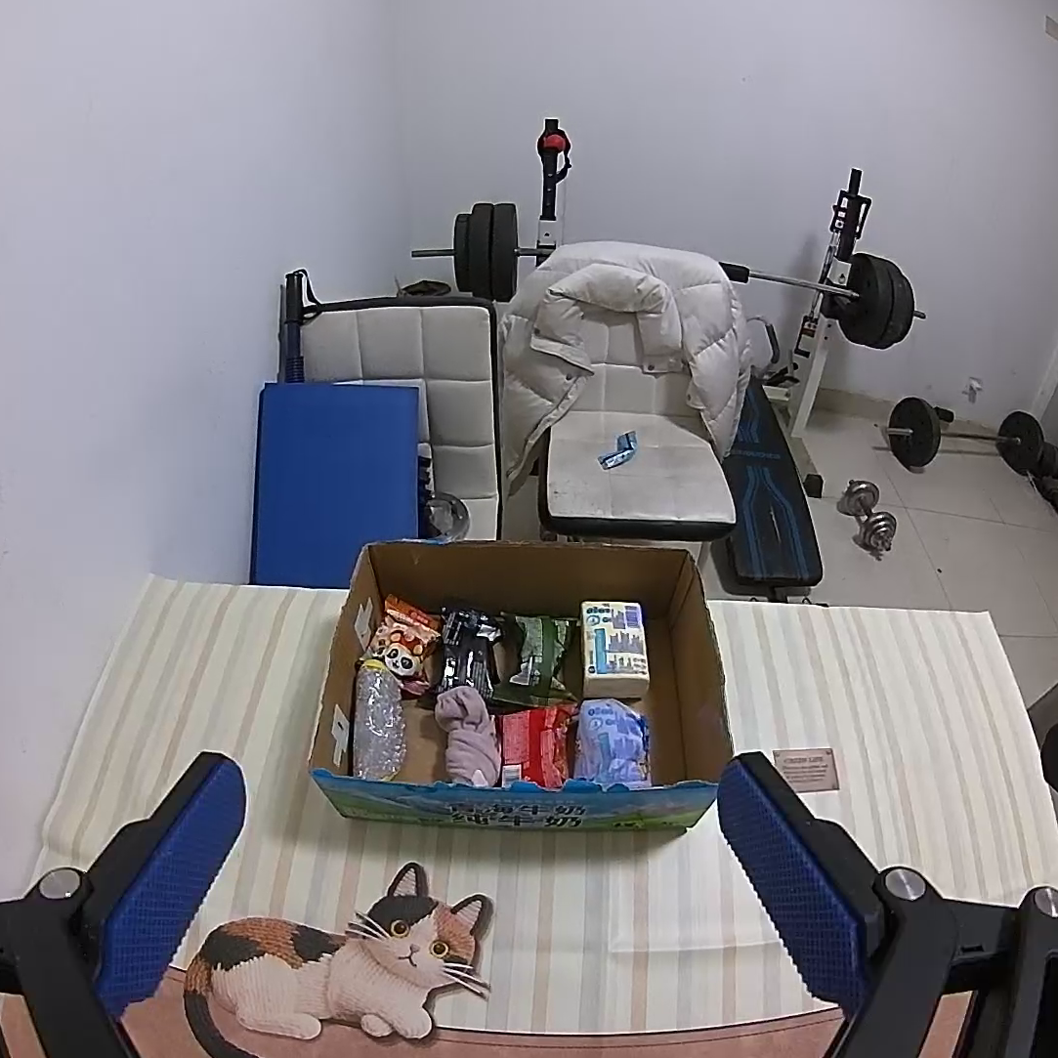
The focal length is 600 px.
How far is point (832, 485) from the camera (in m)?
1.916
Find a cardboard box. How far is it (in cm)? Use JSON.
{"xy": [703, 661], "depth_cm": 52.6}
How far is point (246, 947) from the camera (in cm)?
44.1
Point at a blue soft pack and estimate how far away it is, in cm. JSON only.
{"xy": [611, 740], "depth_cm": 51.7}
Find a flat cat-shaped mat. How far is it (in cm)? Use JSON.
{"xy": [336, 971], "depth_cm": 43.2}
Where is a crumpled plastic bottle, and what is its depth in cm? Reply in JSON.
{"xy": [375, 717], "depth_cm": 54.0}
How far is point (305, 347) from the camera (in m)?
1.065
